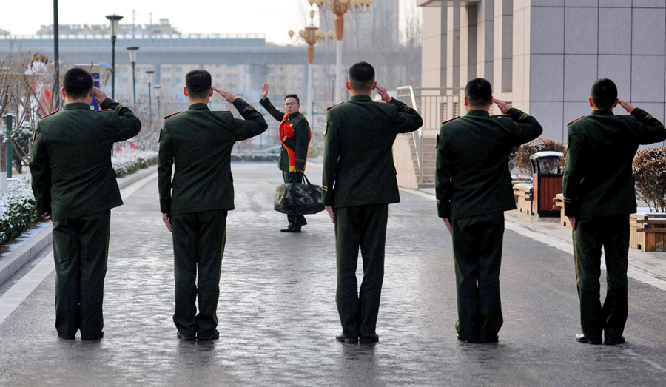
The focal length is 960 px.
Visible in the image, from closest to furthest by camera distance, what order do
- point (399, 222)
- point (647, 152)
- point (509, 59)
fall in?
point (647, 152)
point (399, 222)
point (509, 59)

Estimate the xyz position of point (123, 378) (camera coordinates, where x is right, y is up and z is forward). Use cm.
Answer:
(-128, -113, 586)

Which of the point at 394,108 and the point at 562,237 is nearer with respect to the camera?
the point at 394,108

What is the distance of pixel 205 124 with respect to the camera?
6.82 meters

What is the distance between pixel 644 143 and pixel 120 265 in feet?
20.9

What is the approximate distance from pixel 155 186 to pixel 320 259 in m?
16.7

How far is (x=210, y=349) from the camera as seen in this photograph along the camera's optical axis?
6.66 m

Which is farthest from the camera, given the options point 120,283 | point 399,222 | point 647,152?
point 399,222

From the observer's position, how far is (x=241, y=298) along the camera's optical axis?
8.80m

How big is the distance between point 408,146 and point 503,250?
15.2 m

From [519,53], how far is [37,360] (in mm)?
20897

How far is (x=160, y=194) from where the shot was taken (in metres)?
6.96

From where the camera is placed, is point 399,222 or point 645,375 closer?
point 645,375

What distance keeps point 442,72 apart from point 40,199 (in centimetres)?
2962

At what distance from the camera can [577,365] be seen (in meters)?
6.20

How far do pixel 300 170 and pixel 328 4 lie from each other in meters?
20.8

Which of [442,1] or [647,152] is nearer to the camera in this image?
[647,152]

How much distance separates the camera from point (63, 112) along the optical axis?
6.94 m

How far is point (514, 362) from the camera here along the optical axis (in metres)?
6.26

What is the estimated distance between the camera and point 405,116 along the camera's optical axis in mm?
6906

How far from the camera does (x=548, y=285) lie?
9523 millimetres

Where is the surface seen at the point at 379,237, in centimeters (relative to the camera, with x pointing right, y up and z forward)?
(34, -32, 683)

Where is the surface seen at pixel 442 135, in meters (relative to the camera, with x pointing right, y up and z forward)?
(0.77, 0.41, 6.78)
